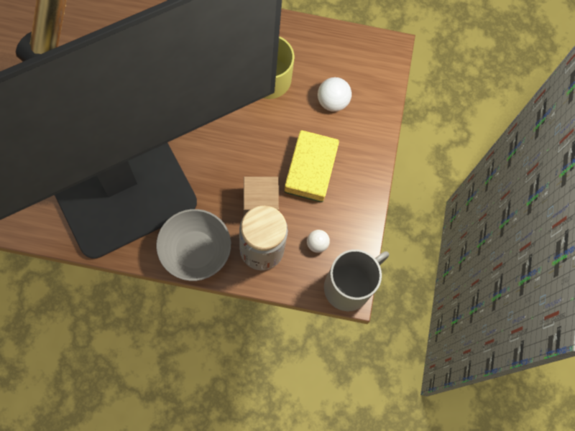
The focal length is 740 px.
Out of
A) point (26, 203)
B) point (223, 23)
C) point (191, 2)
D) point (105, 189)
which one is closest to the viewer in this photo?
point (191, 2)

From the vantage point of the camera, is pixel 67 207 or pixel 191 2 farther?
pixel 67 207

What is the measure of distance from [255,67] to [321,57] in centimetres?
33.8

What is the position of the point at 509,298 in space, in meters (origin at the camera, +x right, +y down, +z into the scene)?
(0.446, 0.167, 1.489)

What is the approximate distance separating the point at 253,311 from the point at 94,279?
474mm

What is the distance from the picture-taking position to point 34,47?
1.179 metres

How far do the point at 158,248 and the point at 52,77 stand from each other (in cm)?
44.4

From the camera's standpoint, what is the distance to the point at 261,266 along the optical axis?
1.259 m

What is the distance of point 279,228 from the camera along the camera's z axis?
1.171 metres

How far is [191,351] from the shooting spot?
83.70 inches

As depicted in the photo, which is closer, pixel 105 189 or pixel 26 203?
pixel 26 203

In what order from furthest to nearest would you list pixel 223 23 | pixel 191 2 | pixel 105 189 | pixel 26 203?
pixel 105 189
pixel 26 203
pixel 223 23
pixel 191 2

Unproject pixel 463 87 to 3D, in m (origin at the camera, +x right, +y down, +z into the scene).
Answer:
(0.577, -0.417, 2.425)

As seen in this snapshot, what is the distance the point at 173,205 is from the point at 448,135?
1300 mm

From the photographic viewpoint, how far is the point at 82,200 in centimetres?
130.6

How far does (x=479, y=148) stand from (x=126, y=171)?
143.1cm

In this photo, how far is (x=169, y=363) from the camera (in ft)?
6.933

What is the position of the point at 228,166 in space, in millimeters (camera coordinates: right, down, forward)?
(-108, -90, 1350)

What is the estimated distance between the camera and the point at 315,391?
2112 mm

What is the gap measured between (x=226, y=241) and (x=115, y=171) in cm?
22.0

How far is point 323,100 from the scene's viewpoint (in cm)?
135.3

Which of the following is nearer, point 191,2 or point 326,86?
point 191,2

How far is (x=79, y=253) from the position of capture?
1.288 metres
